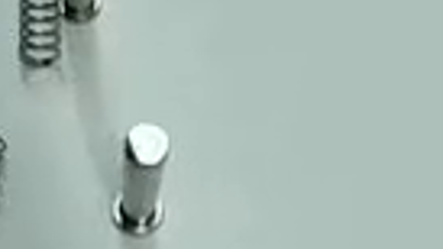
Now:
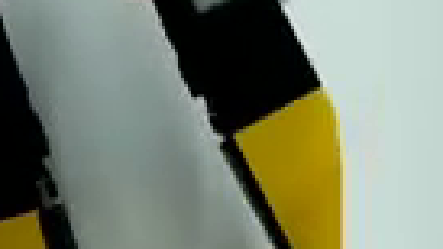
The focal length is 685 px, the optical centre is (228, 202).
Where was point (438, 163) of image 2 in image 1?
out of view
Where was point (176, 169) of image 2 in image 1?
out of view
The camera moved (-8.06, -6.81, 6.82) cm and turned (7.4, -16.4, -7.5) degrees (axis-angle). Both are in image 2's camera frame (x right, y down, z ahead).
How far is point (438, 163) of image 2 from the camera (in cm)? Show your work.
Same point in image 1: out of view, so can't triangulate
Depth ≈ 21.8 cm
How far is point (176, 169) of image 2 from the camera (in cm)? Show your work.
Same point in image 1: out of view, so can't triangulate
Depth ≈ 22.2 cm
